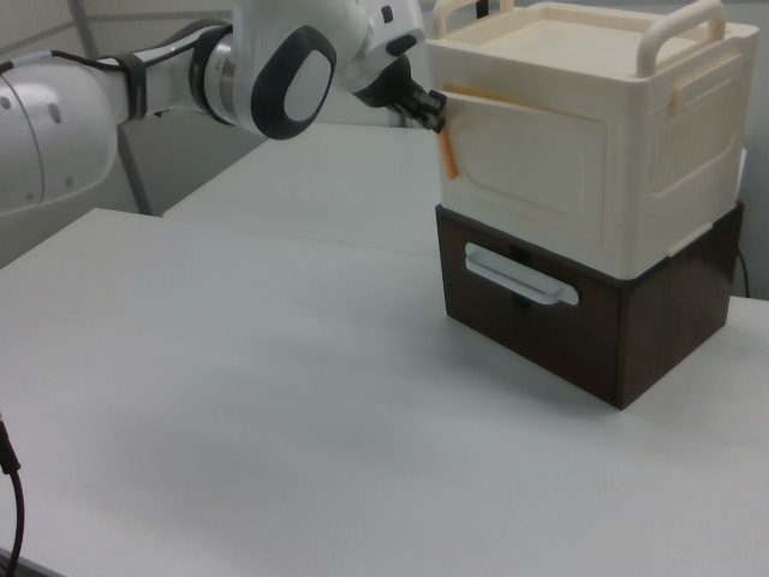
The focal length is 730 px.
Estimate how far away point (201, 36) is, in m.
0.758
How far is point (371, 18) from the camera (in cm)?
77.9
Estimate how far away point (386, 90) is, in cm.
83.7
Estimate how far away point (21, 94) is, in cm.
54.4
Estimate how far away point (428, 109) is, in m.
0.882
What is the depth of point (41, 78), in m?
0.558
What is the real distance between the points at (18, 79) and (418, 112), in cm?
48.9
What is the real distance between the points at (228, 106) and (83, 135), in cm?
19.1
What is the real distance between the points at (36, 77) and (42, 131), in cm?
4.7
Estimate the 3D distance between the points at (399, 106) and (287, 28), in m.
0.221
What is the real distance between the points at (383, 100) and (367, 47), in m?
0.088
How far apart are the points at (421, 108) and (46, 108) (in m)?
0.483
